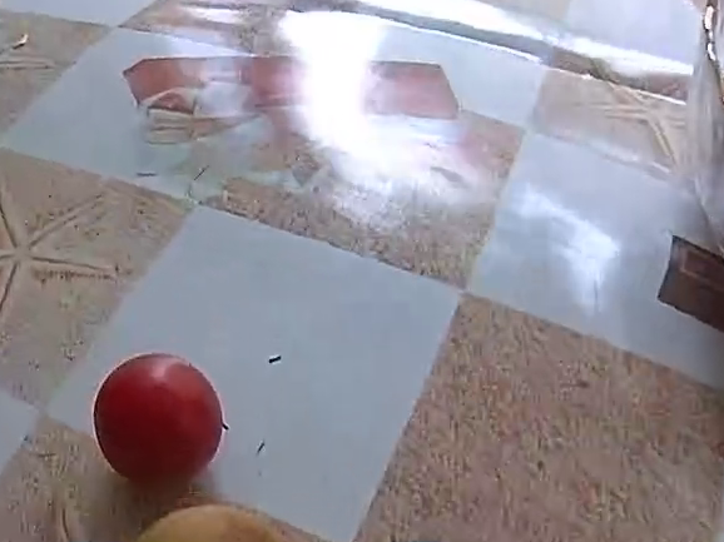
Operator: For a two-finger grasp, how wide is the red fruit at column 154, row 408?
Robot: 2.1 cm, roughly.
Operator: What's the depth of the red fruit at column 154, row 408 in this frame?
Robot: Roughly 12.6 cm from the viewpoint.
